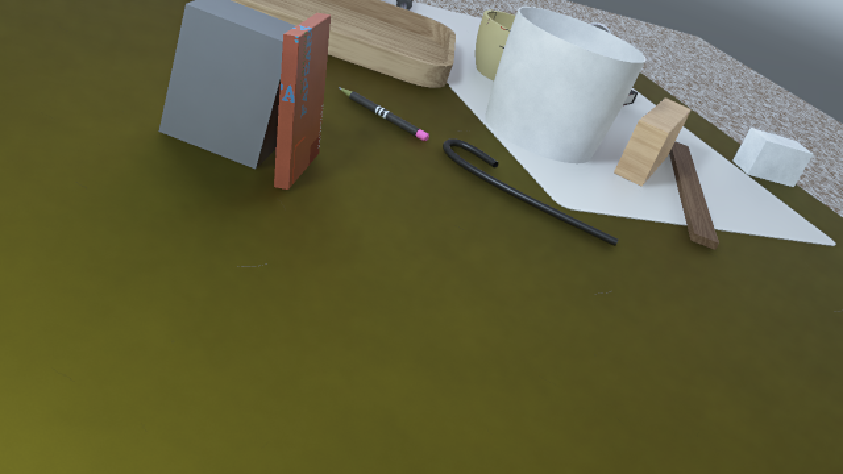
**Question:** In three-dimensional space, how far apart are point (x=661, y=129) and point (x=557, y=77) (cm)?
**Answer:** 12.6

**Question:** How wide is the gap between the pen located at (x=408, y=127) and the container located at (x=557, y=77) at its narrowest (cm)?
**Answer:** 11.0

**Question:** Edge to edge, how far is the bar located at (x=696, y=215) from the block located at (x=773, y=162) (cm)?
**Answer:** 8.2

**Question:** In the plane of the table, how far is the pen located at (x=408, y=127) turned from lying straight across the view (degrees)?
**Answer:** 34

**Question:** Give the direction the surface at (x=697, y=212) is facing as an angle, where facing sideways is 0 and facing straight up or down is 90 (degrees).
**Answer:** 90

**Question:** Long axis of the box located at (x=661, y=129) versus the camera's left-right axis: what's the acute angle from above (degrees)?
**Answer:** 64

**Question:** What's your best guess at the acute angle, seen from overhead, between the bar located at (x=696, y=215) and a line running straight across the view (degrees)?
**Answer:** 79

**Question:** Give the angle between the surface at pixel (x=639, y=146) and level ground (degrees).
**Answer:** 90

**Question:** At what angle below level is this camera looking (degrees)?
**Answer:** 26

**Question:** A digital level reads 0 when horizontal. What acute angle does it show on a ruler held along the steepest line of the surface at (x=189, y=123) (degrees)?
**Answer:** 90

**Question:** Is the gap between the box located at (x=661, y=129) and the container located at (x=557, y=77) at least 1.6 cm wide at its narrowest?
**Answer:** yes

